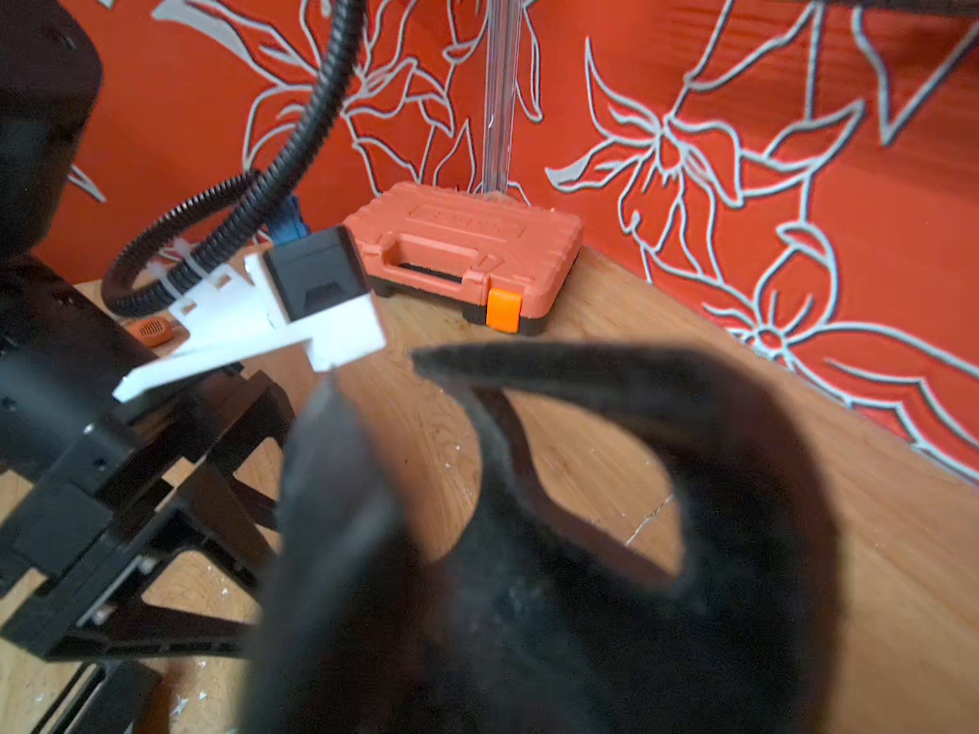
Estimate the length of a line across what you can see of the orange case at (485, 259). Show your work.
Real span: about 26.6 cm
Endpoints: (344, 222), (564, 280)
Apparent span = sqrt((564 - 344)^2 + (280 - 222)^2) = 228 px
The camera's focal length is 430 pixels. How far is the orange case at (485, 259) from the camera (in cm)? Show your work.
Distance = focal length * real span / apparent span = 430 * 26.6 / 228 = 50.2 cm
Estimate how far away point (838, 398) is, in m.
0.43
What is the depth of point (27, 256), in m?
0.16
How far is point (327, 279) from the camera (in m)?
0.19
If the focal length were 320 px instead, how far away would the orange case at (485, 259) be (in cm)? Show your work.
Distance = focal length * real span / apparent span = 320 * 26.6 / 228 = 37.3 cm
